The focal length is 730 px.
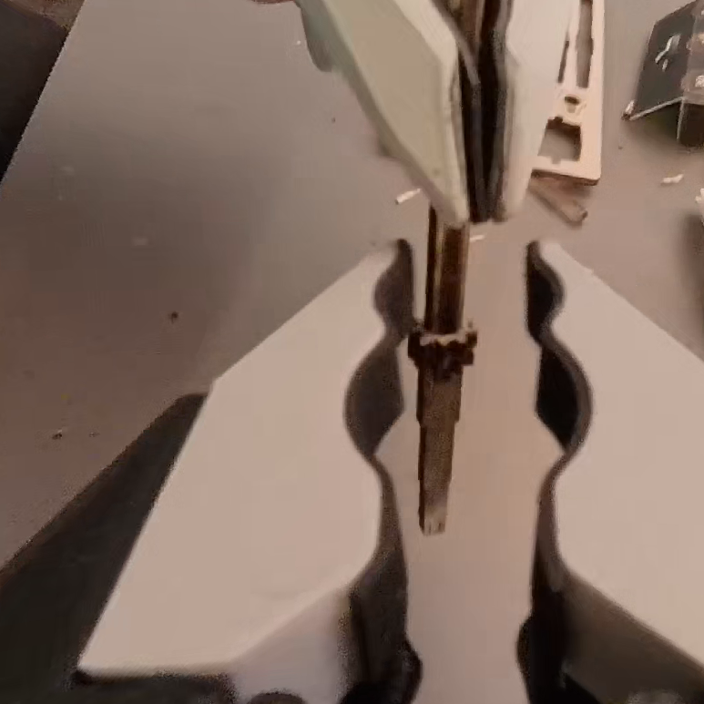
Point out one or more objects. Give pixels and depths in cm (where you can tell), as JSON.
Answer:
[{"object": "thin wooden rod", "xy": [443, 408], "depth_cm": 14.6}, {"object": "cut wooden sheet", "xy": [572, 105]}, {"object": "small toothed collar", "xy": [443, 341], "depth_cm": 13.8}]

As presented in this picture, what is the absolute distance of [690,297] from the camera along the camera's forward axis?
259 millimetres

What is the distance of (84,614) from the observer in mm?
73

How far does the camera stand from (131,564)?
0.08 meters

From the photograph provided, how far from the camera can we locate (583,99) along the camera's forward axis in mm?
314

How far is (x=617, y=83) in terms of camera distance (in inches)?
13.15

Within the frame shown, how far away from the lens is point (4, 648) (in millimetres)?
71

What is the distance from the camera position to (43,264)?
10.36 inches

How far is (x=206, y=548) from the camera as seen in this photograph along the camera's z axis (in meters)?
0.08
